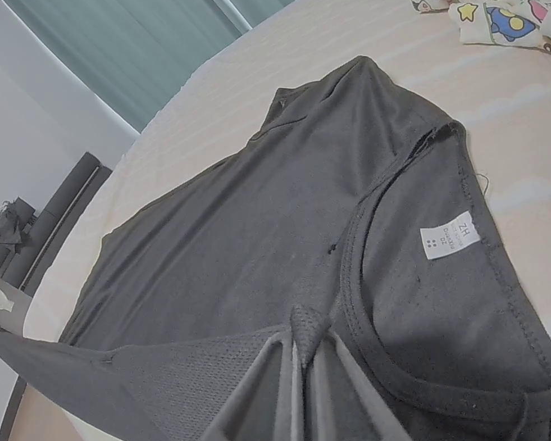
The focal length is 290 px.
The distance from the camera to point <277, 105> is 36 cm.
Comparing how far point <502, 267> and point <60, 60> are from the camera, the farther is point <60, 60>.
Measured from the camera, the closer of point <308, 219> and point <435, 358> is point <435, 358>.
The z-distance from the camera to point <447, 11> is 27 cm.
Point <60, 60> and point <435, 358> sit about 298 cm from each other.
distance from point <277, 105> to point <447, 11> is roughly 25 cm
Measured from the camera, point <60, 59> is 191 cm away.
Straight-line distance, point <60, 59> to point <502, 267>: 296 cm.
